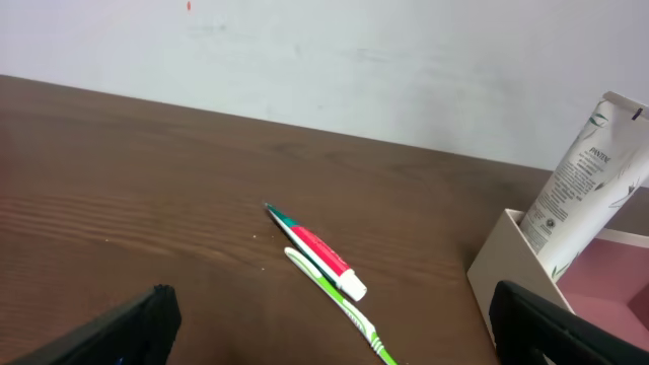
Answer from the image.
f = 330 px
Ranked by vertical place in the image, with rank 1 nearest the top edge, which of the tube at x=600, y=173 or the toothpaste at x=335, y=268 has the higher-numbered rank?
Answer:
The toothpaste.
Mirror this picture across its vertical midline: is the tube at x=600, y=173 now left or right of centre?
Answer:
Left.
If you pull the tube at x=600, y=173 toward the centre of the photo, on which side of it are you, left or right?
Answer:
Left.
